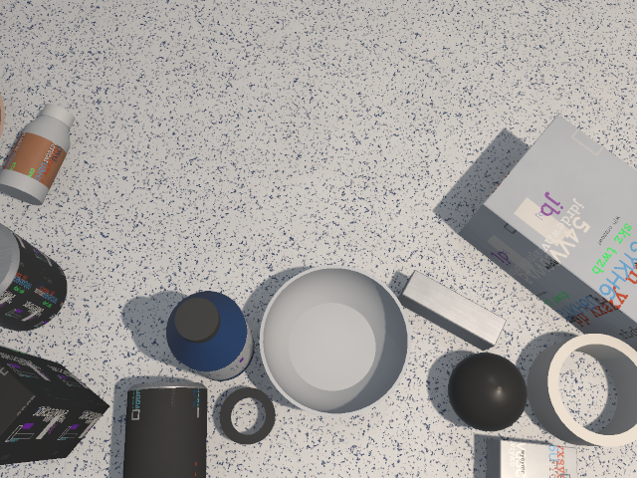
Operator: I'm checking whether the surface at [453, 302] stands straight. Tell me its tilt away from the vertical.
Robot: 90 degrees.
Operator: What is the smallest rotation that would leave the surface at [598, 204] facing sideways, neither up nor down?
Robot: 90 degrees.
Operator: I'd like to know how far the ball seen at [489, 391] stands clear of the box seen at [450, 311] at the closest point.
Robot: 7 mm.
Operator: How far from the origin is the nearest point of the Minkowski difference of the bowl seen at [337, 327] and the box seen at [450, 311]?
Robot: 13 mm.
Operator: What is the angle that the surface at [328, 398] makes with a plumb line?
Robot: 41 degrees.
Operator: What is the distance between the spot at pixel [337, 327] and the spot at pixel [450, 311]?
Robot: 104 mm.
